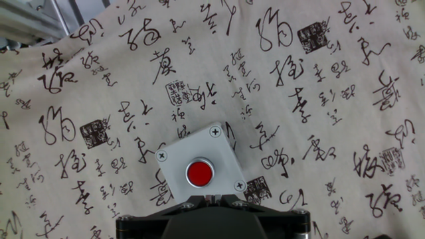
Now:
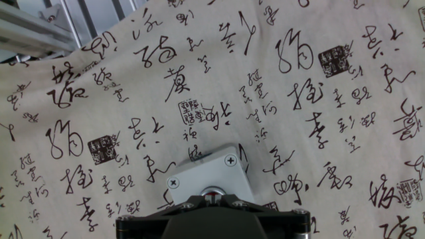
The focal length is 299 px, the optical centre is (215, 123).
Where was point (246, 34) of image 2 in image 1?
[227, 15]
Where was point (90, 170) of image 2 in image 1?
[83, 155]
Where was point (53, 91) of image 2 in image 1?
[43, 76]
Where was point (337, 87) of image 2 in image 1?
[317, 63]
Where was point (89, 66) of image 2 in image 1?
[78, 51]
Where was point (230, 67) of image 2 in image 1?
[214, 48]
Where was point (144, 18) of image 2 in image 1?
[128, 4]
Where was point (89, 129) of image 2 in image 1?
[81, 114]
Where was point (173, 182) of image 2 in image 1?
[161, 155]
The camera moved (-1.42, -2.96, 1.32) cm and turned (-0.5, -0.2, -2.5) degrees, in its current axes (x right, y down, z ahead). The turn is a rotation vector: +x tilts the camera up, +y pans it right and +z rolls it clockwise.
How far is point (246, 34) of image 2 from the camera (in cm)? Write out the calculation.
Match in image 1: (227, 15)
Lens distortion: small
Corrected for the turn = (227, 15) rotated by (0.5, 0.2, 2.5) degrees = (233, 13)
Shift in y = 13 - 34 = -21 px
Pixels from centre = 13 - 123 = -110 px
Depth = (focal length · move down - pixels from centre · move ahead) / shift = (299 · (-2.96) - (-110) · 1.32) / (-21) = (-885.04 - (-145.2)) / (-21) = -739.84 / (-21) = 35.2 cm
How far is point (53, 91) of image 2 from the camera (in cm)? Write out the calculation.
Match in image 1: (43, 76)
Lens distortion: small
Corrected for the turn = (43, 76) rotated by (0.5, 0.2, 2.5) degrees = (46, 66)
Shift in y = 66 - 91 = -25 px
Pixels from centre = 66 - 123 = -57 px
Depth = (focal length · move down - pixels from centre · move ahead) / shift = (299 · (-2.96) - (-57) · 1.32) / (-25) = (-885.04 - (-75.24)) / (-25) = -809.8 / (-25) = 32.4 cm
